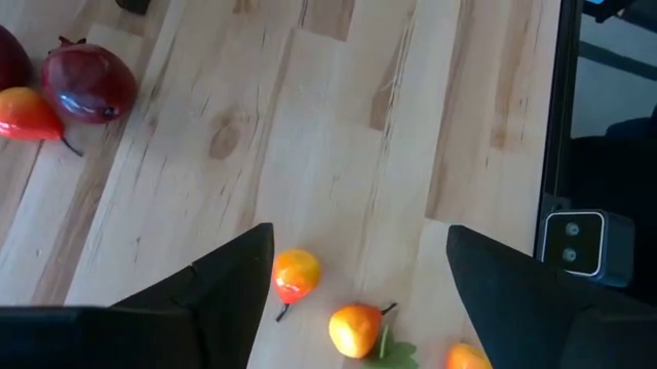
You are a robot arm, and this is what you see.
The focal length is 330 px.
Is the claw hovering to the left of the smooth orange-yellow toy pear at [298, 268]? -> no
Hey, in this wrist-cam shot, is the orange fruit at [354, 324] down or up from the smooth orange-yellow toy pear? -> down
